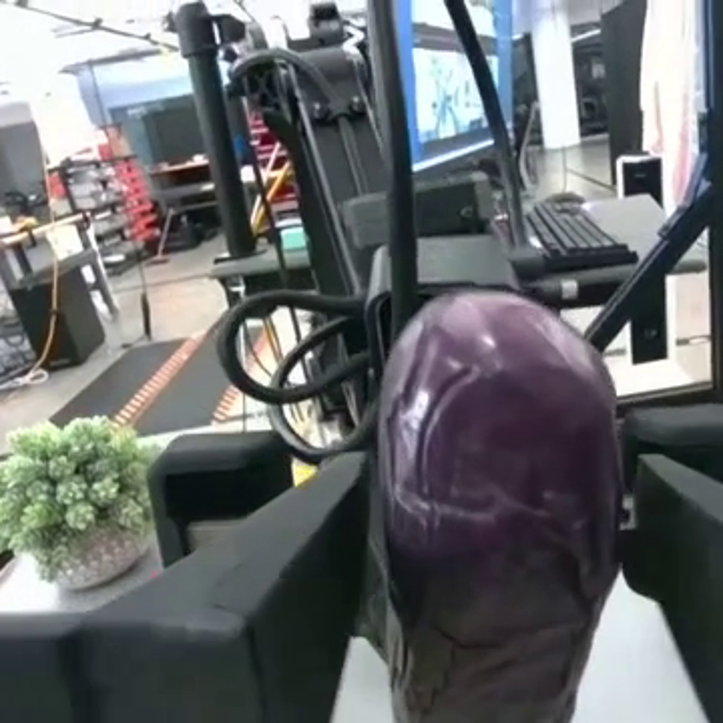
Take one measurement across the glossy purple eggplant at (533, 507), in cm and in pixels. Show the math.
Actual span ≈ 3.3 cm
Edges: (382, 507), (619, 507)
Span in pixels = 619 − 382 = 237 px
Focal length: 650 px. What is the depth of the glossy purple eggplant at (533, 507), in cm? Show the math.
Distance from the camera = focal length × actual span ÷ span in pixels = 650 × 3.3 ÷ 237 = 9.1 cm
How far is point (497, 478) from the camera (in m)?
0.085
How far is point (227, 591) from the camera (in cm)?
6.2
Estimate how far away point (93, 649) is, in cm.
3.6
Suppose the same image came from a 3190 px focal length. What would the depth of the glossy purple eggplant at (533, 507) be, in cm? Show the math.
Distance from the camera = focal length × actual span ÷ span in pixels = 3190 × 3.3 ÷ 237 = 44.4 cm
